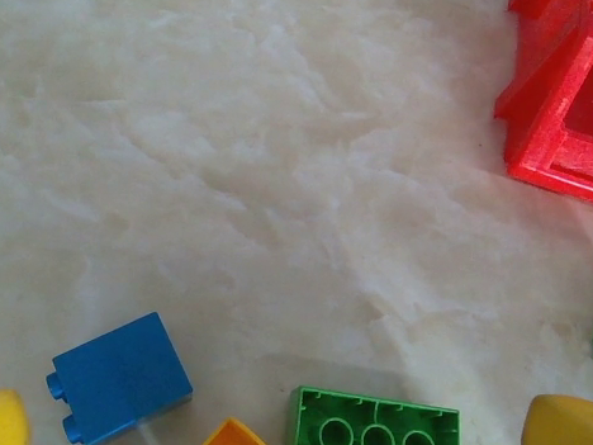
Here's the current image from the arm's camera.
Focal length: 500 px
Q: If the photo were rotated 90 degrees counterclockwise, would the green brick at (357, 440) appear above or below the blue brick at (121, 378)?
A: above
Q: The arm sets a ruler down so it separates the blue brick at (121, 378) from the green brick at (357, 440). Which side of the ruler is the green brick at (357, 440) on in the image, right or left?
A: right
Q: Which side of the shallow red plastic tray at (591, 105) would you tap to send it away from the middle of the picture, left or right?
A: left
